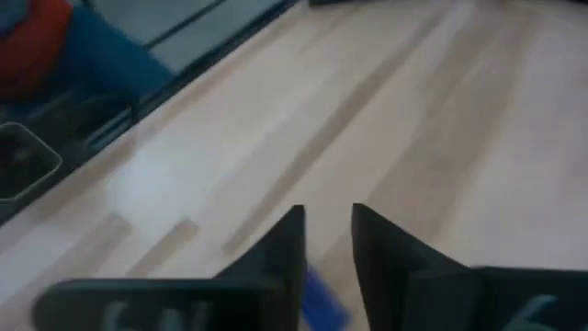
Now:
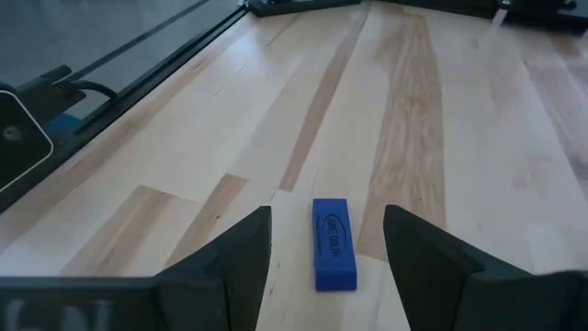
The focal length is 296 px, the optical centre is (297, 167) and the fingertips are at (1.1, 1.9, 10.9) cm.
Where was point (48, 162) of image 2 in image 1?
[57, 173]
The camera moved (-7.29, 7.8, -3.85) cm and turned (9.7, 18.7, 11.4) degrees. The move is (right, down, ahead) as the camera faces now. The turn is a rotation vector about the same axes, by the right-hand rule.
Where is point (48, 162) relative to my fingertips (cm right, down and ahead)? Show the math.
In image 1: (57, 173)
Lens distortion: small
With the camera's turn undone = (57, 173) rotated by (-9.7, -18.7, -11.4) degrees = (-173, 324)
Disparity in x = -173 - 48 = -221 px
Pixels from centre = -173 - 297 = -470 px
Depth = (focal length · move right - pixels from centre · move ahead) / disparity = (296 · (-7.29) - (-470) · (-3.85)) / (-221) = (-2157.84 - 1809.5) / (-221) = -3967.34 / (-221) = 18.0 cm
Right of the camera ≈ -15.4 cm
Down from the camera ≈ -0.3 cm
From the fingertips = (right, down, depth) - fingertips = (-15.4, -0.3, 18.0) - (1.1, 1.9, 10.9) = (-16.5, -2.2, 7.1) cm
Would closing now pinch that exact spot? no
